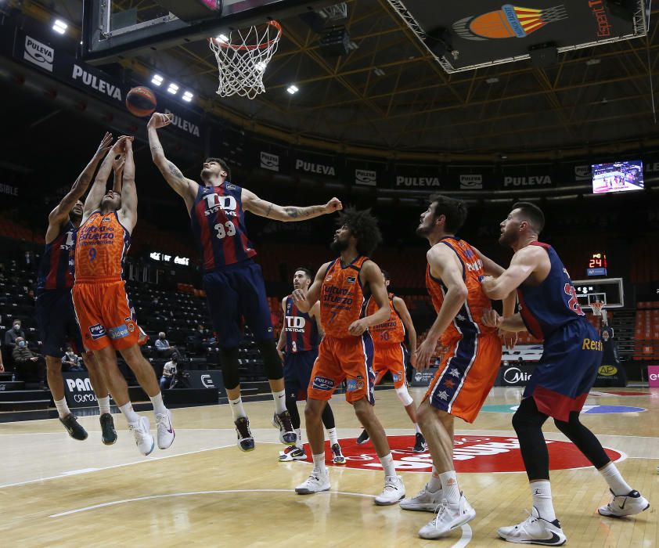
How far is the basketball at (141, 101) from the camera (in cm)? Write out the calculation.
Edges: (140, 86), (140, 117)
True size ≈ 29.8 cm
Size in the image = 117 − 86 = 31 px
Focal length ≈ 630 px
Depth = focal length × true size ÷ size in the image = 630 × 29.8 ÷ 31 = 605.6 cm
